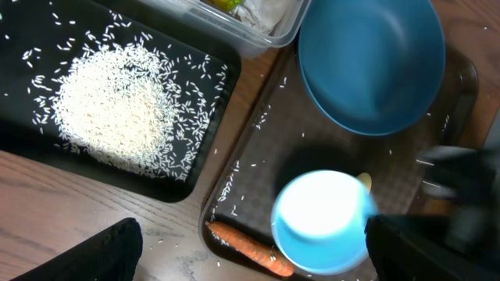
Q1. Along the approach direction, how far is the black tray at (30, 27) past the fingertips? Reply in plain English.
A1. 226 mm.

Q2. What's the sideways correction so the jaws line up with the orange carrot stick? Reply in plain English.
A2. 20 mm right to line up with the orange carrot stick.

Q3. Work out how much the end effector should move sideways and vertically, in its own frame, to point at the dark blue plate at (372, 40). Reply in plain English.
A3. Aligning the claw with the dark blue plate at (372, 40) in the end effector's frame takes 170 mm right and 44 mm up.

